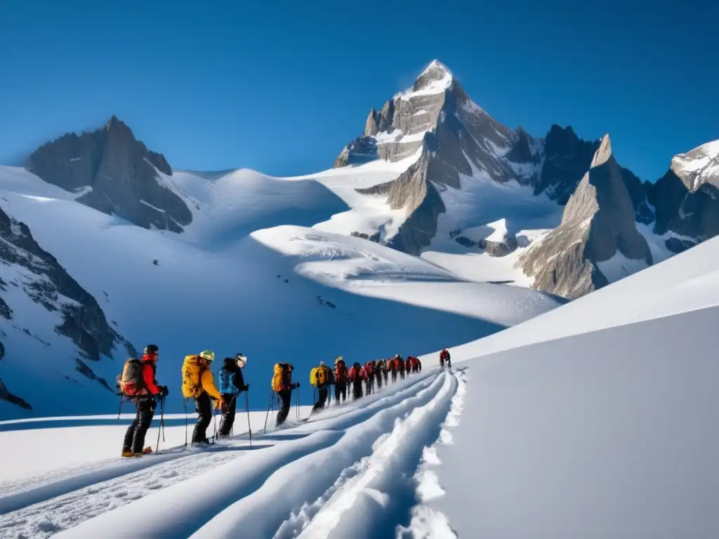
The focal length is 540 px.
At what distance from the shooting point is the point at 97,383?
136 ft

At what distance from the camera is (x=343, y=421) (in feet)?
38.9

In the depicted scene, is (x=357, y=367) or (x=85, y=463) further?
(x=357, y=367)

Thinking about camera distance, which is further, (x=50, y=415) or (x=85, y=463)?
(x=50, y=415)

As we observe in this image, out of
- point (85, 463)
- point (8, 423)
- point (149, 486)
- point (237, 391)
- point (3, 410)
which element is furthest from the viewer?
point (3, 410)

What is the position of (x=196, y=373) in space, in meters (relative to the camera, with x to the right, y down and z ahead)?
(-2.95, 1.89, 9.80)

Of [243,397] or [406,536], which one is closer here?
[406,536]

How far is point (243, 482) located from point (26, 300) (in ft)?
150

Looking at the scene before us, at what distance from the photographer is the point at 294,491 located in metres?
5.32

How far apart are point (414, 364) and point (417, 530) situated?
35883mm

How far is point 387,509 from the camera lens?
470cm

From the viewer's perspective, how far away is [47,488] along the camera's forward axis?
6152 mm

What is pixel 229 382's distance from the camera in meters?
11.0

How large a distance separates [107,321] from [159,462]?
63807 millimetres

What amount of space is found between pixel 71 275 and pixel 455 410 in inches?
3007

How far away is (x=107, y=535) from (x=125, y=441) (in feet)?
20.0

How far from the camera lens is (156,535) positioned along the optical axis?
3.94m

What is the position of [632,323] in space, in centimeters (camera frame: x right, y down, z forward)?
(589, 116, 1166)

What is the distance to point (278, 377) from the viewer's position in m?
14.2

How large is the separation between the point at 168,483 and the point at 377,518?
293cm

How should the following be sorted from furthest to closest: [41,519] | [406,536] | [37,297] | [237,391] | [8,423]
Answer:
[37,297], [8,423], [237,391], [41,519], [406,536]

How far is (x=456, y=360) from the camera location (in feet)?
153

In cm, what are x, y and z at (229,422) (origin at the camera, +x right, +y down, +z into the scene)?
(-274, 325, 1145)
